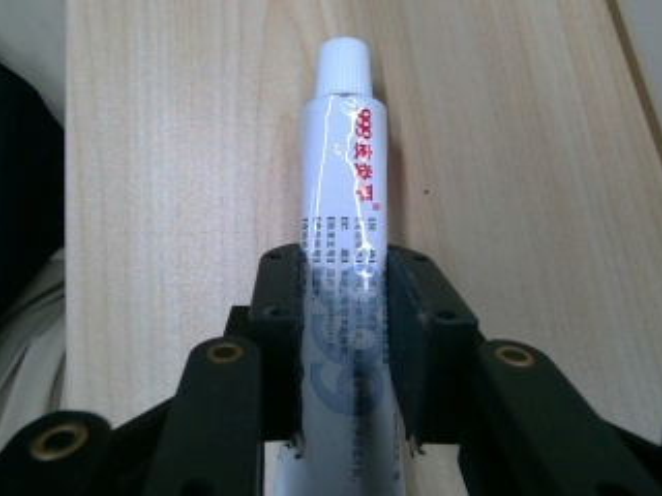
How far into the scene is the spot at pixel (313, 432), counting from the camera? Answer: 7.6 cm
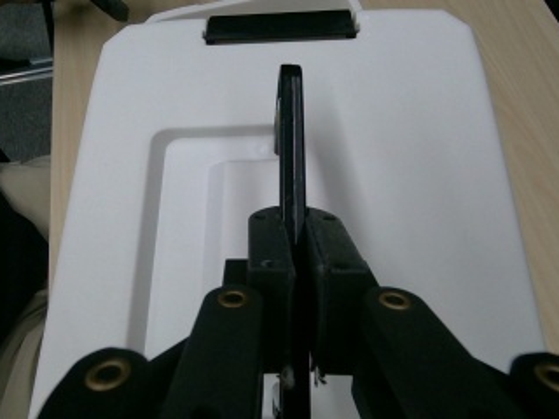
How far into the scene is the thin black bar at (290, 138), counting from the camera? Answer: 9.8 cm
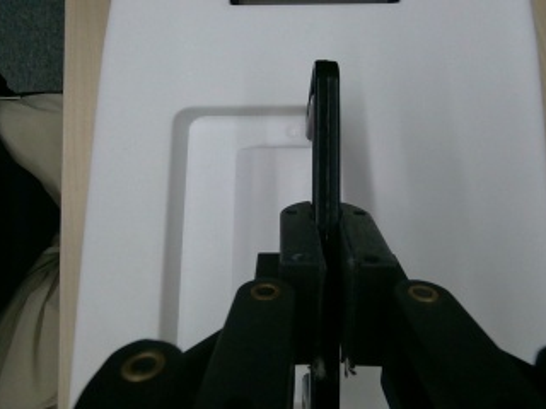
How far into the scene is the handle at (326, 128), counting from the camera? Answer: 8.8 cm
